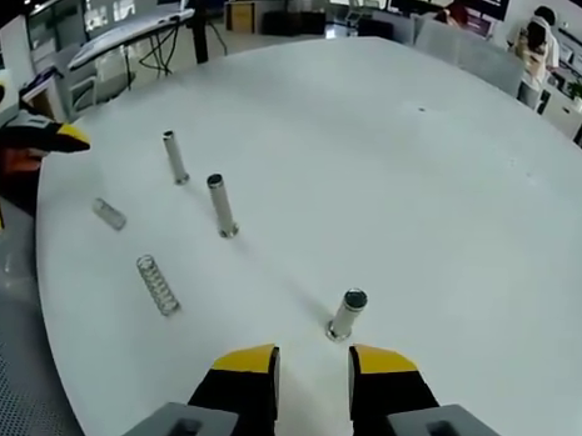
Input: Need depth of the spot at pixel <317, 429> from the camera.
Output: around 120 millimeters
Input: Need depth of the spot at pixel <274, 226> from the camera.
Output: around 222 millimeters
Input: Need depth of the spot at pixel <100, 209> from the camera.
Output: around 227 millimeters
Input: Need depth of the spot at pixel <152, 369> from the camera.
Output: around 140 millimeters
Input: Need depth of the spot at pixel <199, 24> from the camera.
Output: around 534 millimeters
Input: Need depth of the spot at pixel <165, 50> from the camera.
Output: around 2689 millimeters
